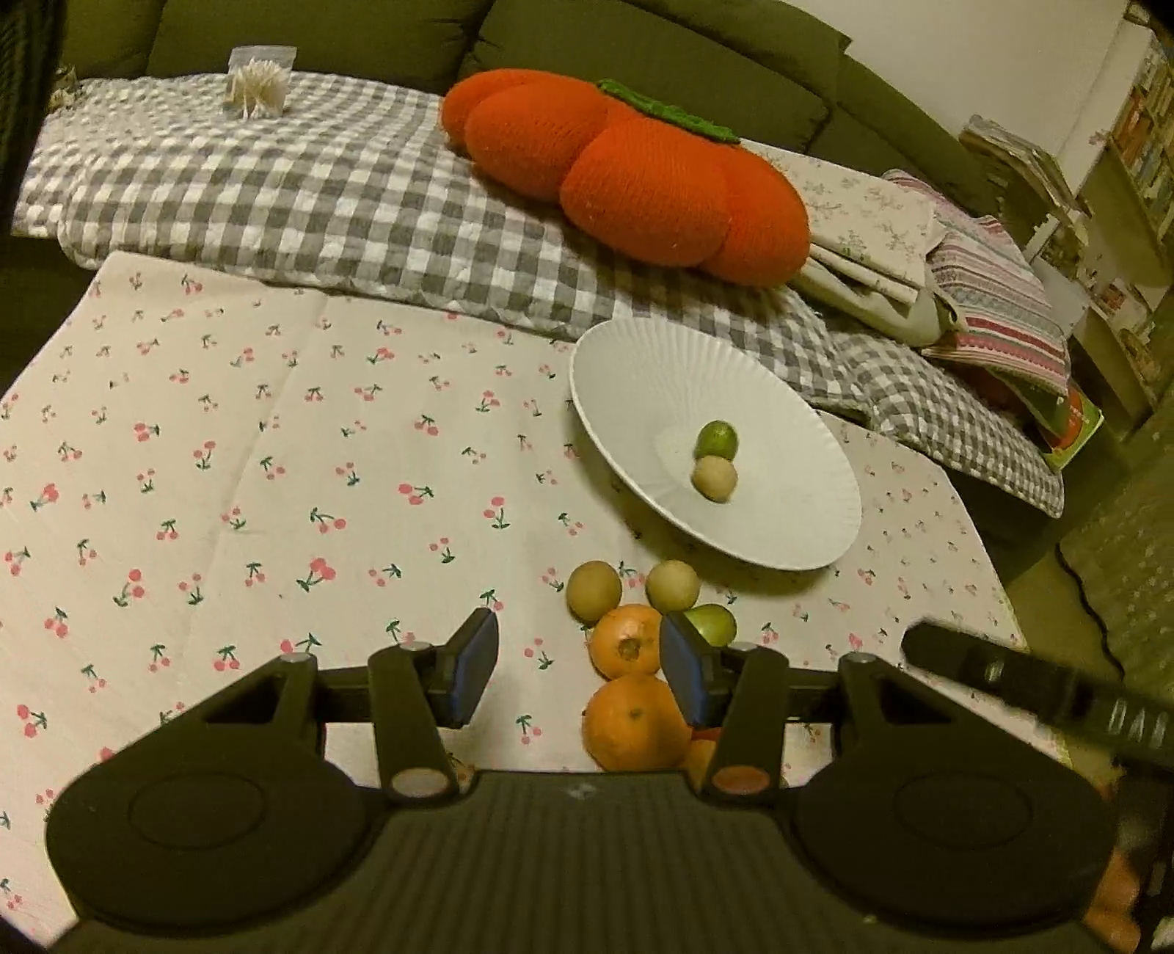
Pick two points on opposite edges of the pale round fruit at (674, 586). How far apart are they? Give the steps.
Actual size ~ 2.6 cm
Endpoints: (646, 586), (700, 586)
Size in the image = 700 - 646 = 54 px
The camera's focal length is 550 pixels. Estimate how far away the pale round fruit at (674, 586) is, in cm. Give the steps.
Depth = focal length * actual size / size in the image = 550 * 2.6 / 54 = 26.5 cm
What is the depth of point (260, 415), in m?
0.247
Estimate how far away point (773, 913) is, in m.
0.039
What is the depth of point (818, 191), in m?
0.598
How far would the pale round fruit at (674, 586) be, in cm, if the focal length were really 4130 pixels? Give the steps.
Depth = focal length * actual size / size in the image = 4130 * 2.6 / 54 = 198.9 cm
